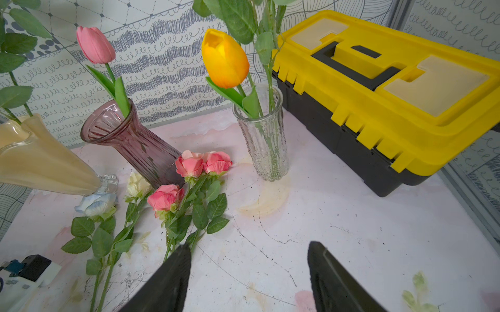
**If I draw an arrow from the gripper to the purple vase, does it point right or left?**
Left

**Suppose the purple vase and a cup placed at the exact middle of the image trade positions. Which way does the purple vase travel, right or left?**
Right

